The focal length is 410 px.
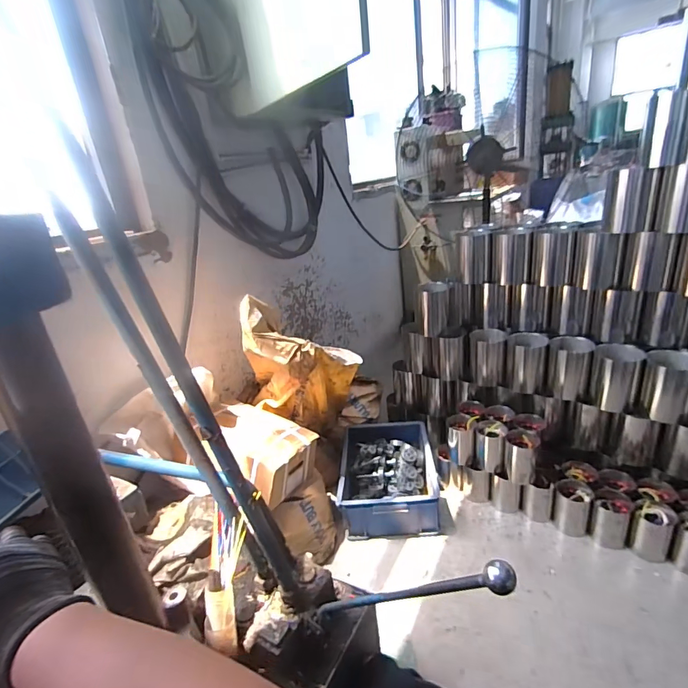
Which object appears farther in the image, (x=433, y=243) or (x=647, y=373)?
(x=433, y=243)

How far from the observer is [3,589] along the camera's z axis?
0.347 metres

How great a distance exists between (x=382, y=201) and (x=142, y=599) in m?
2.100

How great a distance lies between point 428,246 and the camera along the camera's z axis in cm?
238.1

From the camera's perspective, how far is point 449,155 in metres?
2.409

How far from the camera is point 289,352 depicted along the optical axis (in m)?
1.096

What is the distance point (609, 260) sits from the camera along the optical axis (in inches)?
44.73

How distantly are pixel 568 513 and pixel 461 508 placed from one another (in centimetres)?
29.1

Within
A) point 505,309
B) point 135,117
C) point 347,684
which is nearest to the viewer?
point 347,684

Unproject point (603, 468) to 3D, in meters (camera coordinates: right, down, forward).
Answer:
(0.769, 0.369, 1.214)

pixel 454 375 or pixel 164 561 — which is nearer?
pixel 164 561

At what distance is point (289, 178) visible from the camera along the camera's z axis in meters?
1.510

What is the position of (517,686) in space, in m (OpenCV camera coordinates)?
(0.355, 0.698, 0.837)

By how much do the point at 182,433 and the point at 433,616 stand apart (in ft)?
2.568

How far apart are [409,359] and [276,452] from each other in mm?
625

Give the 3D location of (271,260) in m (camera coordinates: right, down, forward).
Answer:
(-0.272, -0.314, 1.538)

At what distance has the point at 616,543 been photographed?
3.558 feet

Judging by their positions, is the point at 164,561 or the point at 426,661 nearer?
the point at 164,561

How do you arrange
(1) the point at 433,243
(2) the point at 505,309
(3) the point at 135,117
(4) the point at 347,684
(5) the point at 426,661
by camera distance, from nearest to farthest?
(4) the point at 347,684, (5) the point at 426,661, (3) the point at 135,117, (2) the point at 505,309, (1) the point at 433,243

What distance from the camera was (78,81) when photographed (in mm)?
966

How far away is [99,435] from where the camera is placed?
1.049m

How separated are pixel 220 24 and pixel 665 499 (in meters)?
1.764

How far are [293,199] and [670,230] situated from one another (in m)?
1.166
